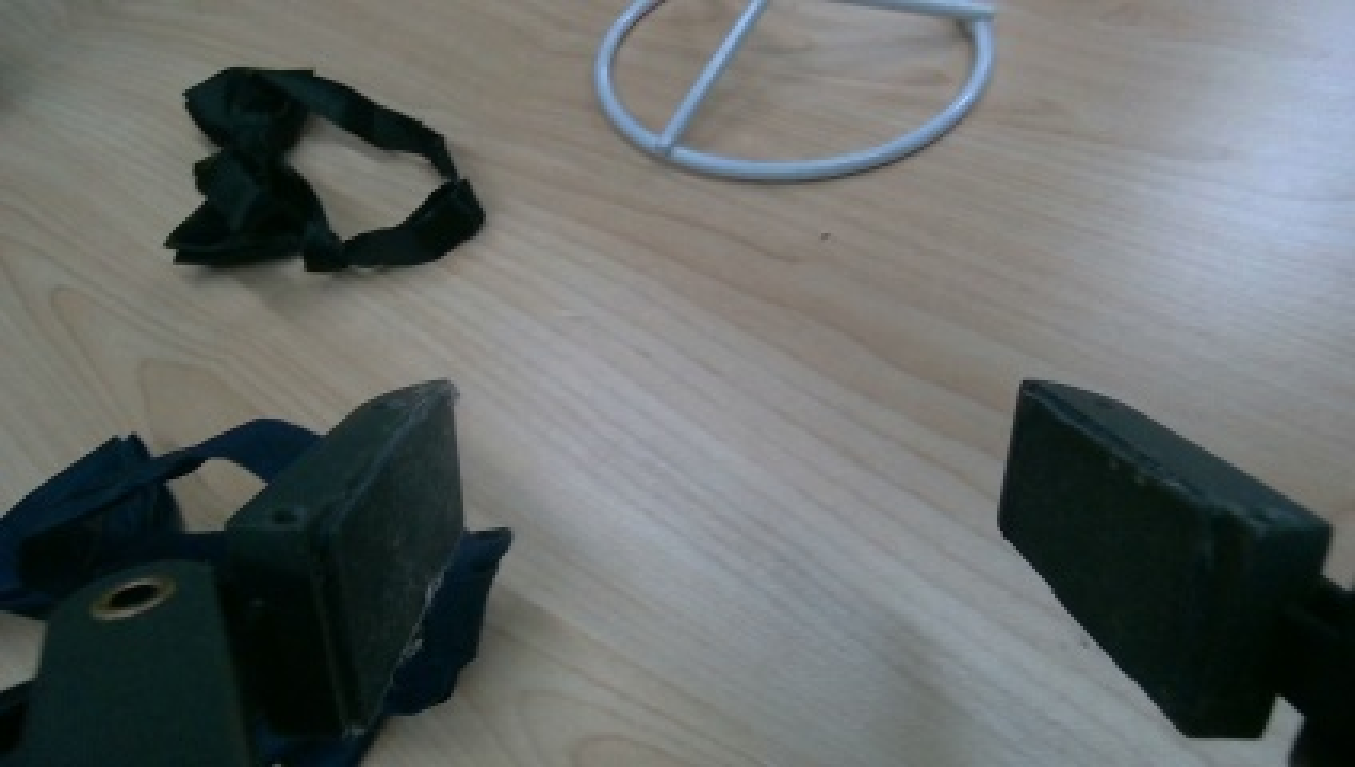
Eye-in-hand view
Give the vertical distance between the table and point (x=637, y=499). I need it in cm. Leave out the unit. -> 0.0
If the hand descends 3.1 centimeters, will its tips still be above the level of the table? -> Yes
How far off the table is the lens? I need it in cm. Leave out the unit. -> 14.8
